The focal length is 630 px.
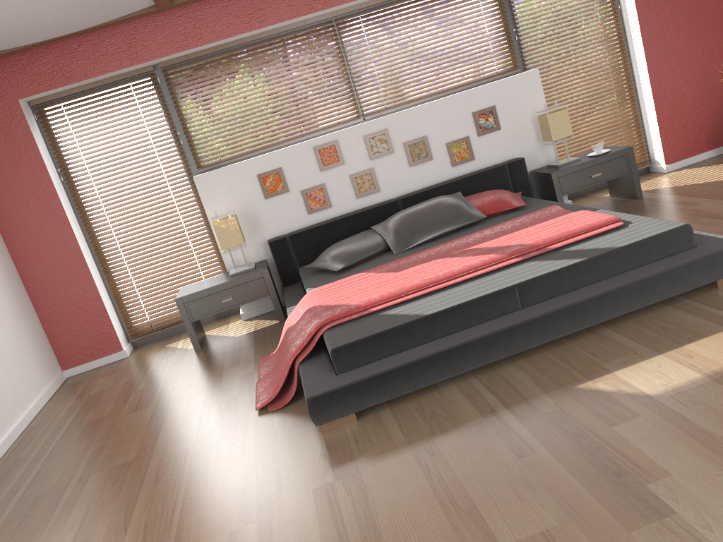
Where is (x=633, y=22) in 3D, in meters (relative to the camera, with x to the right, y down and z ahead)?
(2.31, -2.12, 5.32)

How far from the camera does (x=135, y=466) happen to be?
119 inches

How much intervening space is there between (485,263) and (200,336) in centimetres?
245

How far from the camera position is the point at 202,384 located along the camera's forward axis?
3.86 metres

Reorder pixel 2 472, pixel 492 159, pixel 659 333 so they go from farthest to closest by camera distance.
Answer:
pixel 492 159
pixel 2 472
pixel 659 333

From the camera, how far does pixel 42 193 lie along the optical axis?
4.73 meters

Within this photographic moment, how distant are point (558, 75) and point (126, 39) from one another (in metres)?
3.53

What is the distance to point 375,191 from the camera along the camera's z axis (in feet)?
16.6

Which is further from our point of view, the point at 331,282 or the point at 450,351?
the point at 331,282

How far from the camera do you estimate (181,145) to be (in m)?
5.03

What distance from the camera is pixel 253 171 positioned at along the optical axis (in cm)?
486

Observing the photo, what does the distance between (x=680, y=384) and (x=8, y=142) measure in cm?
465

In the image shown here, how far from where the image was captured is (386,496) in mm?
2169

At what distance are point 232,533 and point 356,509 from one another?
47 centimetres

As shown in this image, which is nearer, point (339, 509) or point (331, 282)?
point (339, 509)

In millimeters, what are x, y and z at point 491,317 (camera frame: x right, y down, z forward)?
(610, 217, 2931)

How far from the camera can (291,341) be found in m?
3.33

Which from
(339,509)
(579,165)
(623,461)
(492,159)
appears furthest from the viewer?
(492,159)

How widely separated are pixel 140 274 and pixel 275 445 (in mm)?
2910

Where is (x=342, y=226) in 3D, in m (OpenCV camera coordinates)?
(-0.15, -0.35, 4.87)

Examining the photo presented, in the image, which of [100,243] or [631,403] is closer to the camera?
[631,403]

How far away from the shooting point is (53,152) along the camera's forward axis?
487cm

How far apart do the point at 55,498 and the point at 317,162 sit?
298cm
